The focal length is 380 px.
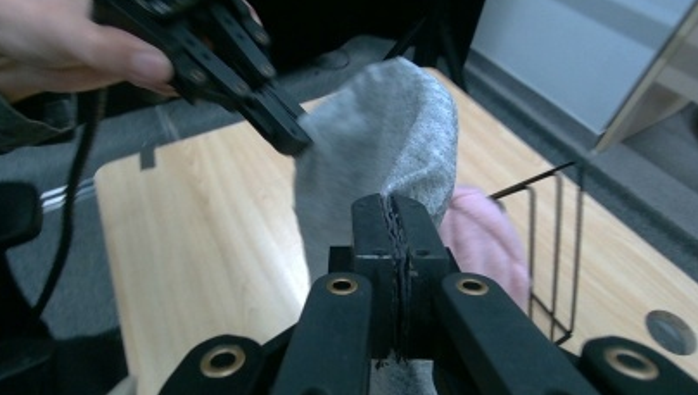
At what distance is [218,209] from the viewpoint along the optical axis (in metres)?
0.497

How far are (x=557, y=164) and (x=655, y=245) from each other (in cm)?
40.7

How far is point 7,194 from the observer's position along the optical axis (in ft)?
1.350

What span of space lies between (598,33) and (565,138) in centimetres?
39.4

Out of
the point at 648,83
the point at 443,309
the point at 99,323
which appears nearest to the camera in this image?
the point at 443,309

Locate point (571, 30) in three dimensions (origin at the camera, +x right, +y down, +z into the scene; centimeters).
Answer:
(80.6, -60.8, 134.9)

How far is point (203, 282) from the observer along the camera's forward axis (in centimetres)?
42.9

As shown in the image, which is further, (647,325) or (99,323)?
(99,323)

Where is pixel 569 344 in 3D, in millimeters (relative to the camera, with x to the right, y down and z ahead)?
(233, 155, 389)

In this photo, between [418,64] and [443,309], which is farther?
[418,64]

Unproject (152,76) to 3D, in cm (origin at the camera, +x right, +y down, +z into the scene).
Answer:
(-9.6, -5.9, 18.5)

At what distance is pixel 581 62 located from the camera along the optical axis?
53.64 inches

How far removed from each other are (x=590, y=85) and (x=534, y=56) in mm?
255

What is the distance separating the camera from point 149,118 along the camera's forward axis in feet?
5.135

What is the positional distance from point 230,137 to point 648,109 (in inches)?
61.23

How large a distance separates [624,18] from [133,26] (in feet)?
4.896

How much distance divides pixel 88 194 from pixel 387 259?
153.2 centimetres

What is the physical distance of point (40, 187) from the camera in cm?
134.0

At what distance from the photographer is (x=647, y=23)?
1.146 meters

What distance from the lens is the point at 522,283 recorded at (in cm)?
26.2

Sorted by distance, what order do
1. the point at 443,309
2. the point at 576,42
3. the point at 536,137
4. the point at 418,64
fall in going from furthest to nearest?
the point at 418,64 > the point at 536,137 > the point at 576,42 > the point at 443,309

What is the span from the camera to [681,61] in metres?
1.132

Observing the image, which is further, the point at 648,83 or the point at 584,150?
the point at 584,150
